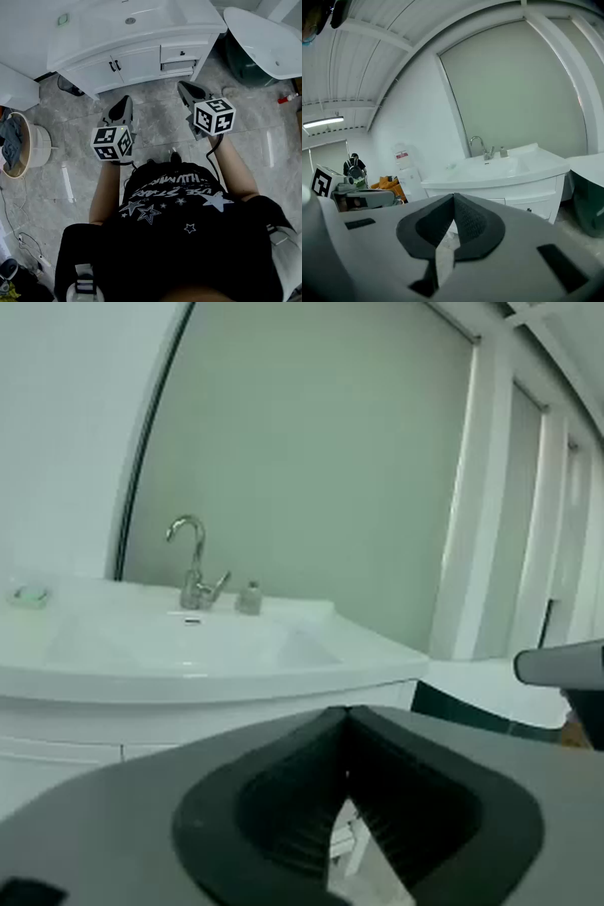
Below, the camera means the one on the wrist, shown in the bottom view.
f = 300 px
depth of pixel [278, 546]
(in centimeters) No need to be exact. -> 118
is the camera less than 80 centimeters away from pixel [492, 590]
Reply YES or NO. -> NO
How far away does pixel [320, 387] sit from the point where this was shot? (in centimeters) No need to be exact. -> 108
Distance from camera to the bottle at [248, 595]: does it exceed 50 centimeters? Reply YES or NO. -> YES
